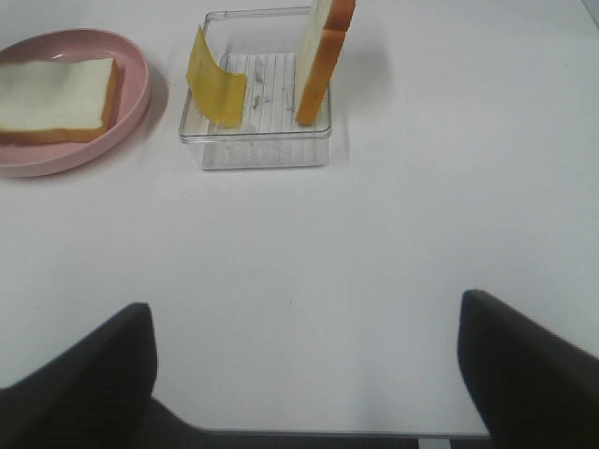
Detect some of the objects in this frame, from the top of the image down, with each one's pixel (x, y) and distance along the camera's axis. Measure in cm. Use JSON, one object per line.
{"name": "bread slice", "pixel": [329, 21], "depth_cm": 38.1}
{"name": "pink plate", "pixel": [74, 45], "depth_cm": 55.0}
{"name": "clear plastic container", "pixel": [263, 45], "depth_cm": 53.6}
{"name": "yellow cheese slice", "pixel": [219, 94], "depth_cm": 48.7}
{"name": "bread slice", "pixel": [42, 102], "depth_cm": 47.4}

